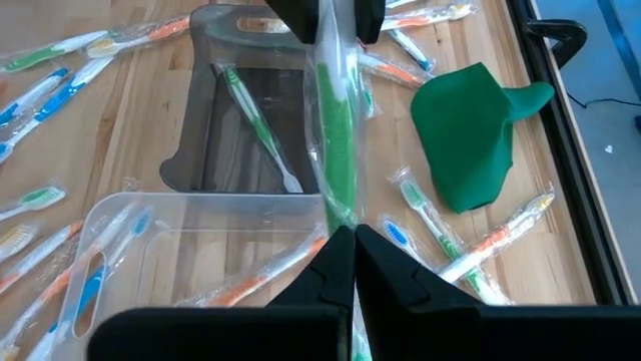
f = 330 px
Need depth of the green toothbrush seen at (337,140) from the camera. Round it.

Its depth is about 10 cm.

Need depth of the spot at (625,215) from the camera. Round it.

Its depth is about 133 cm.

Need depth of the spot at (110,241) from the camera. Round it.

Its depth is about 30 cm.

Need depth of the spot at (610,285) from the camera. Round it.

Its depth is about 31 cm.

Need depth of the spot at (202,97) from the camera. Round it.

Its depth is about 36 cm.

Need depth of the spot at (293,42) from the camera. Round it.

Its depth is about 38 cm.

